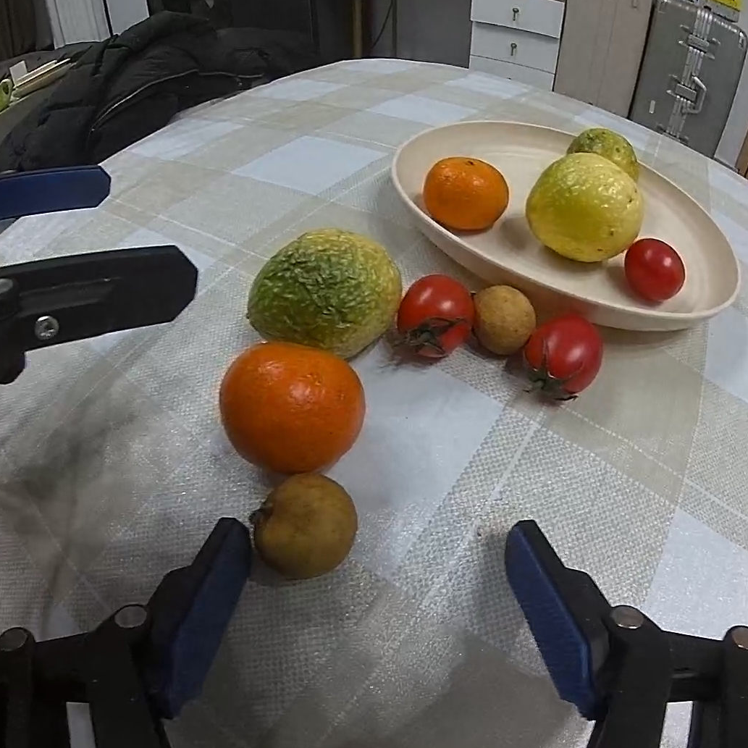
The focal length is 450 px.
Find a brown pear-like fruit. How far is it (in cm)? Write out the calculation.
Position in the image: (304, 525)
Opposite edges: (266, 496), (345, 558)
Size in the image = sqrt((345 - 266)^2 + (558 - 496)^2) = 100 px
Real size ≈ 2.6 cm
Distance from the camera = focal length * real size / size in the image = 450 * 2.6 / 100 = 11.7 cm
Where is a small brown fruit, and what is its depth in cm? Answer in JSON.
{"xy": [504, 319], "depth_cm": 15.1}
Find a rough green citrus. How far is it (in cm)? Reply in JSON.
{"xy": [324, 294], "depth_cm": 13.3}
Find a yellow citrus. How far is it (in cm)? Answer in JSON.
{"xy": [584, 206], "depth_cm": 16.0}
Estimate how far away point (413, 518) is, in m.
0.13
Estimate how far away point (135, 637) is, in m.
0.07
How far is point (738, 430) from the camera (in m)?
0.15
